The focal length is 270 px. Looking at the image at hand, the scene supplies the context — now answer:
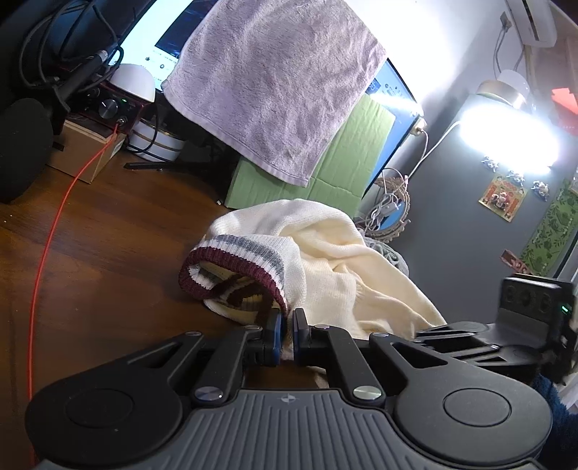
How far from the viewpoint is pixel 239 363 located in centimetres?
7.5

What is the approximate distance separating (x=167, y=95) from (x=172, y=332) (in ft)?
1.03

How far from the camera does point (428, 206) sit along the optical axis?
63.3 centimetres

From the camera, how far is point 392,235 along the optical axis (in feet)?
2.08

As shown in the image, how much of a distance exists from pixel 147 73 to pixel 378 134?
0.46 meters

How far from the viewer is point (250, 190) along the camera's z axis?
444mm

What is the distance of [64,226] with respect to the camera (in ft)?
0.49

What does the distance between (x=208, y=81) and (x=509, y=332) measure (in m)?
0.48

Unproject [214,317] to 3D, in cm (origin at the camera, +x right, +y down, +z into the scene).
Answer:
(-5.6, 4.9, 19.2)

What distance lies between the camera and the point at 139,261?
0.19 meters

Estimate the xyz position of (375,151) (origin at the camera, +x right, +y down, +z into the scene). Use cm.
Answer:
(18.9, -21.7, 53.6)

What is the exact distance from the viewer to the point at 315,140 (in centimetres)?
43.8

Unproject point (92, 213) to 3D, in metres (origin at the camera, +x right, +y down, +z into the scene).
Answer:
(-0.171, -0.034, 0.187)

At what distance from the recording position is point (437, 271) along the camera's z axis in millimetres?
568

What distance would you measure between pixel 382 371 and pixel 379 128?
0.55 m

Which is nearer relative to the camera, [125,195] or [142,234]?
[142,234]

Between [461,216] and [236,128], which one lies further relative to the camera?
[461,216]

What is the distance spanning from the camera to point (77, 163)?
195 millimetres

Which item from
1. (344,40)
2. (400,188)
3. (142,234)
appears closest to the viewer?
(142,234)

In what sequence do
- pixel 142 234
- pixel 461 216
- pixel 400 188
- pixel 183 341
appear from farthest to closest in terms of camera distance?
pixel 400 188, pixel 461 216, pixel 142 234, pixel 183 341

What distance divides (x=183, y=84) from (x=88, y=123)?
16.1cm

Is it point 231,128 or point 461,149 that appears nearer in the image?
point 231,128

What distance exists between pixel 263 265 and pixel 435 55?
876 millimetres
